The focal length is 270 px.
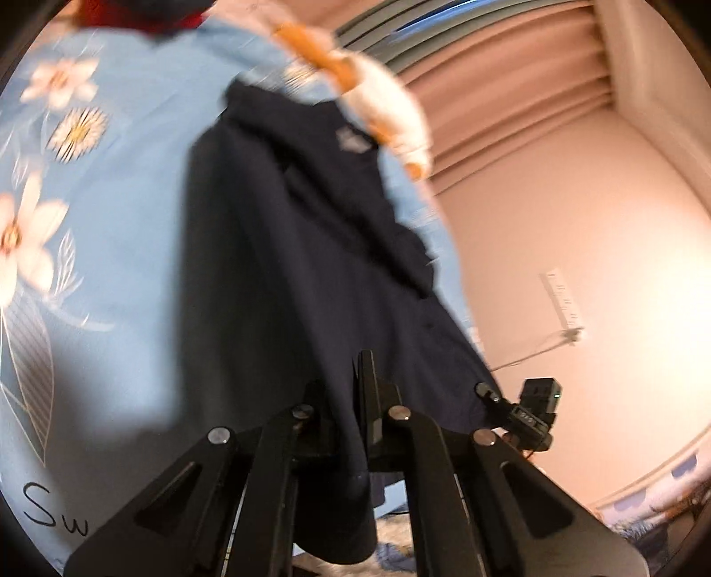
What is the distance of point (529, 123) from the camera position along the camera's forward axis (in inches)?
48.41

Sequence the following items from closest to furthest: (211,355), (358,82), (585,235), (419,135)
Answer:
(211,355)
(358,82)
(419,135)
(585,235)

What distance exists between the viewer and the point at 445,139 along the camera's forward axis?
4.524 feet

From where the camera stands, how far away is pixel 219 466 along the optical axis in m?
0.055

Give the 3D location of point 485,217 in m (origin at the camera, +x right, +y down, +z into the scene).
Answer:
(0.792, -0.450, 1.488)

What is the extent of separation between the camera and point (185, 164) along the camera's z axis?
0.641ft

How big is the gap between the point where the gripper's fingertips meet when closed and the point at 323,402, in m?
0.041

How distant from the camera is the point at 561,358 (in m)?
0.999

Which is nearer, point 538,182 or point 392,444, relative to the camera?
point 392,444

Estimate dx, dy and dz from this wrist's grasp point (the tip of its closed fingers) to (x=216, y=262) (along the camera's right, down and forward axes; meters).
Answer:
(-0.106, -0.057, 0.058)

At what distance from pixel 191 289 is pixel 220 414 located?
3.39 inches

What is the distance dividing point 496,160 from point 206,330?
1.936 metres

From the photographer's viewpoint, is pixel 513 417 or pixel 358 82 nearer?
pixel 513 417

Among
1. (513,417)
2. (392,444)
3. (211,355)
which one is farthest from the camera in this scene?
(513,417)

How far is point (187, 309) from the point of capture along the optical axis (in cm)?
15.5

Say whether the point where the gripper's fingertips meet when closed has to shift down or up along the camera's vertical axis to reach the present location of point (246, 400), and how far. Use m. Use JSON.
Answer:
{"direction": "down", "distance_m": 0.038}

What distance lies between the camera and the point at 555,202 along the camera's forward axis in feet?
3.942

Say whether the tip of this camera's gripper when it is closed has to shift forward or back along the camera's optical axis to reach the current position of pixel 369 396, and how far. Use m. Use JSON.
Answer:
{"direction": "back", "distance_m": 0.039}

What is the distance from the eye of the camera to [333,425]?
0.265 feet

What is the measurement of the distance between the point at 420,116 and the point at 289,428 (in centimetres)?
99.6

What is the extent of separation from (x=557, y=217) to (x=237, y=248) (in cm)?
161.1

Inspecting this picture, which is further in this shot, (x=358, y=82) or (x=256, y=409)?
(x=358, y=82)

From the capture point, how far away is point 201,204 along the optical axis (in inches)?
7.73

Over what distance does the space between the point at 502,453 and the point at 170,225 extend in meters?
0.230

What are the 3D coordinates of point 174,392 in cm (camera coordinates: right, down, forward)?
(-10.5, 5.9, 12.5)

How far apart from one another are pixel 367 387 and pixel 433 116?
1.582 m

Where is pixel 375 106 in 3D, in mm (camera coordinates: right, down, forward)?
(54, -520, 638)
